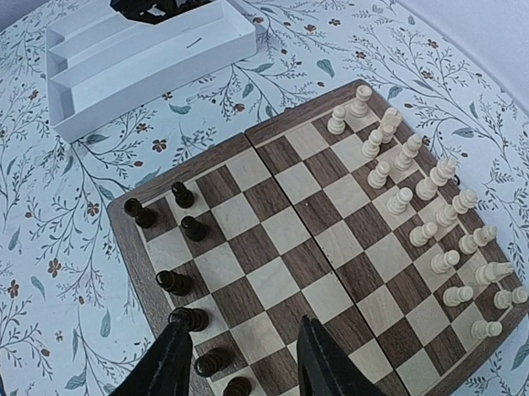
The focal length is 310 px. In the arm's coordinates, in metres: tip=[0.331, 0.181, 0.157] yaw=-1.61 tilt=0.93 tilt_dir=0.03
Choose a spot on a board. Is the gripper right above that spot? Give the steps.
Board: pixel (302, 241)
Going straight down, the gripper lands at: (257, 330)
Offset right in the image: about 0.036 m
Offset up in the image: about 0.065 m
Image right, in the arm's axes = (cos(yaw), sin(yaw)) = (cos(-1.61), sin(-1.61)) = (-0.039, -0.999)
Image up, in the arm's axes = (-sin(yaw), cos(yaw)) = (0.999, -0.039)
Move = offset right * image right + offset up * image up = 0.036 * (-0.039, -0.999) + 0.065 * (0.999, -0.039) = (0.064, -0.038) m
Goal = tip + move = (0.331, 0.181) + (0.064, -0.038) = (0.395, 0.143) m
Distance to move = sqrt(0.064^2 + (-0.038)^2) = 0.074 m
Lined up (within 0.02 m)? 0.074 >= 0.02, so no
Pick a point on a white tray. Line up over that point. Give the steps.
White tray: pixel (111, 63)
Going straight down, the gripper lands at: (257, 330)
Offset right in the image: about -0.185 m
Offset up in the image: about 0.320 m
Image right, in the arm's axes = (cos(yaw), sin(yaw)) = (cos(-1.61), sin(-1.61)) = (-0.039, -0.999)
Image up, in the arm's axes = (-sin(yaw), cos(yaw)) = (0.999, -0.039)
Move = offset right * image right + offset up * image up = -0.185 * (-0.039, -0.999) + 0.320 * (0.999, -0.039) = (0.327, 0.172) m
Goal = tip + move = (0.331, 0.181) + (0.327, 0.172) = (0.658, 0.353) m
Distance to move = sqrt(0.327^2 + 0.172^2) = 0.369 m
Lined up before the move (within 0.02 m)? 0.369 >= 0.02, so no
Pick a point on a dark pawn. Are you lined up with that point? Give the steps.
Dark pawn: pixel (185, 197)
Going straight down, the gripper lands at: (257, 330)
Offset right in the image: about -0.054 m
Offset up in the image: about 0.102 m
Image right, in the arm's axes = (cos(yaw), sin(yaw)) = (cos(-1.61), sin(-1.61)) = (-0.039, -0.999)
Image up, in the arm's axes = (-sin(yaw), cos(yaw)) = (0.999, -0.039)
Move = offset right * image right + offset up * image up = -0.054 * (-0.039, -0.999) + 0.102 * (0.999, -0.039) = (0.104, 0.050) m
Goal = tip + move = (0.331, 0.181) + (0.104, 0.050) = (0.435, 0.231) m
Distance to move = sqrt(0.104^2 + 0.050^2) = 0.115 m
Lined up (within 0.02 m)? 0.115 >= 0.02, so no
